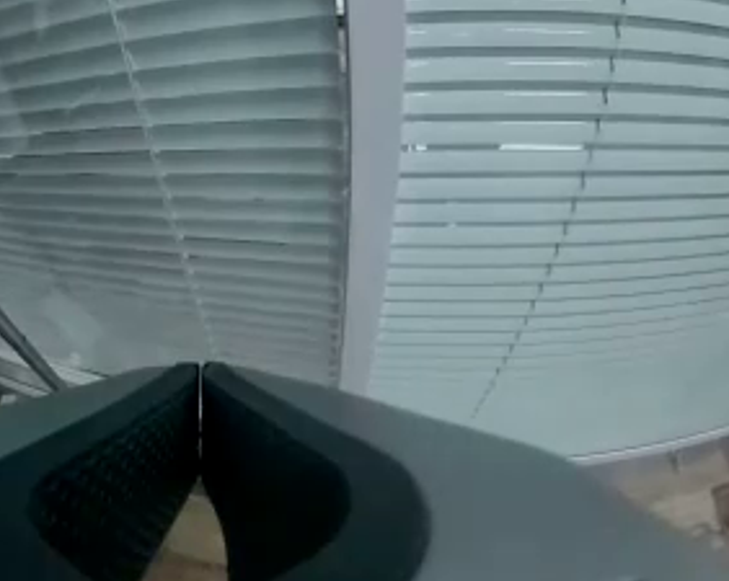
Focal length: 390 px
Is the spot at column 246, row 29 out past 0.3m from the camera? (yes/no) no
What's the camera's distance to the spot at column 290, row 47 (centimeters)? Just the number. 21.4
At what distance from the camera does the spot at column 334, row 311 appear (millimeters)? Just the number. 420
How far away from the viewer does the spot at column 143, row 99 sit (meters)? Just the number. 0.228
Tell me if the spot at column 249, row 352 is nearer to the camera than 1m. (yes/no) yes
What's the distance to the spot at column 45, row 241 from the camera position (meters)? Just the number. 0.335
